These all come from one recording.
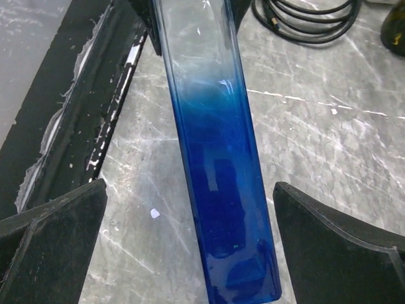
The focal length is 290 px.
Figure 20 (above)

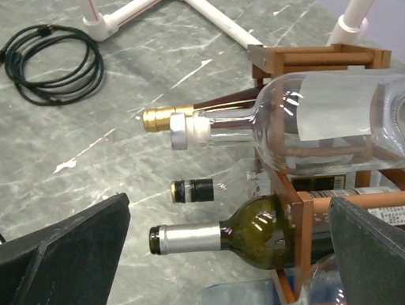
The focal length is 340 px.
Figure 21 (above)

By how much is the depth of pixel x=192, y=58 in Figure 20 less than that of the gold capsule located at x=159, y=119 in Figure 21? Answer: 0.197 m
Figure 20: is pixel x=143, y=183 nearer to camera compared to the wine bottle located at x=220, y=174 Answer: No
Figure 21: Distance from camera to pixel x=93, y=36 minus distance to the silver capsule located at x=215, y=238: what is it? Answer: ~0.312 m
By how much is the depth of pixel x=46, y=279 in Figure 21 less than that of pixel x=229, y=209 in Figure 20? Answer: 0.124 m
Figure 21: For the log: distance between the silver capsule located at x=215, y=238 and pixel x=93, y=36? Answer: ~0.473 m
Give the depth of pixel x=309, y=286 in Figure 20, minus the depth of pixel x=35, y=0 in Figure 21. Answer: -0.611 m
